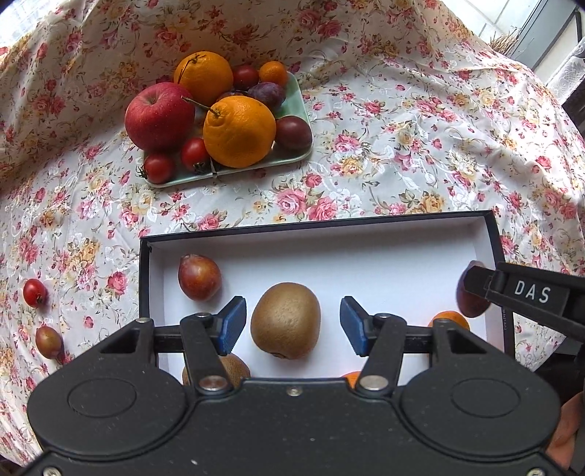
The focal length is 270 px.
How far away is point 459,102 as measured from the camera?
1.037 ft

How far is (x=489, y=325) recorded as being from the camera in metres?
0.227

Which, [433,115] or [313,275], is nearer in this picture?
[313,275]

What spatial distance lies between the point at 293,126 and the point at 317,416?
0.257 metres

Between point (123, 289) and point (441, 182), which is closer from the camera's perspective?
point (123, 289)

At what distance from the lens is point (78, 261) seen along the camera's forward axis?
23.9 cm

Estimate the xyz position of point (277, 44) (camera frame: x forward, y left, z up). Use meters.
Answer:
(0.282, 0.022, 0.245)

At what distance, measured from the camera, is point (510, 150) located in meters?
0.268

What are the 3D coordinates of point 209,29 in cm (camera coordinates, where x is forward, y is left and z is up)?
(24.1, 10.1, 24.7)

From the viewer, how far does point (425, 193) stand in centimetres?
27.3

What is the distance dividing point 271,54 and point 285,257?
258 millimetres

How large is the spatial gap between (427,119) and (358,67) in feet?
0.409

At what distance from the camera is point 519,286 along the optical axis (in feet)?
0.375

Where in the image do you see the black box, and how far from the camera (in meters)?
(490,234), 0.228 meters

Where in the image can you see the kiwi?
(286,319)

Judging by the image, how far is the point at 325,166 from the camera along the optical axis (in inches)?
11.07

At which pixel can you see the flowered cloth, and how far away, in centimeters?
(402, 147), 28.9 centimeters

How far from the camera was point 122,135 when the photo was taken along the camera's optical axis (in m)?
0.286

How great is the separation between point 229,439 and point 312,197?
0.242m

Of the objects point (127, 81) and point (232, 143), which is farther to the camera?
point (127, 81)
